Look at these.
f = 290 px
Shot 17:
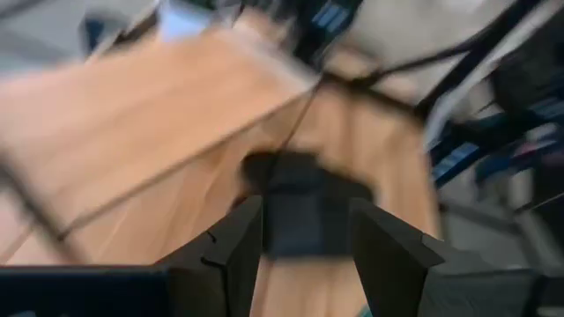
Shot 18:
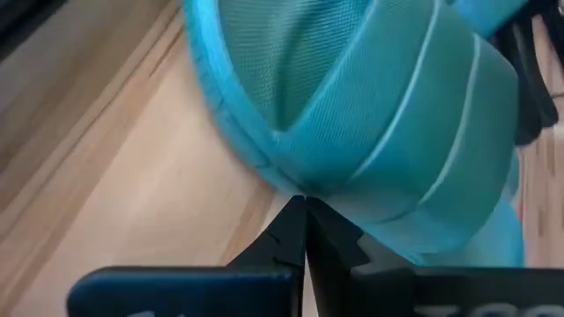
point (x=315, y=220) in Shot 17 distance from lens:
421 millimetres
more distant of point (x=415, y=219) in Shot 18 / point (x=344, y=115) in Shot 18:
point (x=415, y=219) in Shot 18
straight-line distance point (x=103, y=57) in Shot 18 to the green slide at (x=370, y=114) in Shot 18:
95 millimetres
